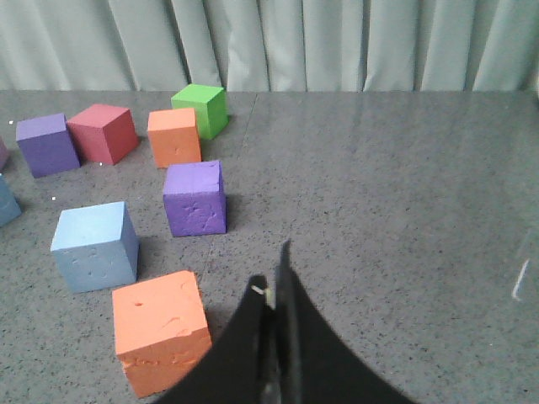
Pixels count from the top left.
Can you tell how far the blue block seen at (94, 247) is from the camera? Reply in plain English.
I'd say 0.375 m.

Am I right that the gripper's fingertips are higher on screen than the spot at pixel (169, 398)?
Yes.

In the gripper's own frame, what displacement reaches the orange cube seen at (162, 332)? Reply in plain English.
You'd move 0.077 m left, 0.123 m down and 0.139 m forward.

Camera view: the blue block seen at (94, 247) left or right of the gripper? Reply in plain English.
Left, no doubt.

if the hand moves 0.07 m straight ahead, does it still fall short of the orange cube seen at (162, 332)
yes

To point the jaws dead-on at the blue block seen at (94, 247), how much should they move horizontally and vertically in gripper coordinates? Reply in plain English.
To line the gripper up with the blue block seen at (94, 247) in its own frame, it should move 0.160 m left and 0.108 m down.

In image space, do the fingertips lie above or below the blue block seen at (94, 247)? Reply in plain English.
In the frame, the fingertips are below the blue block seen at (94, 247).

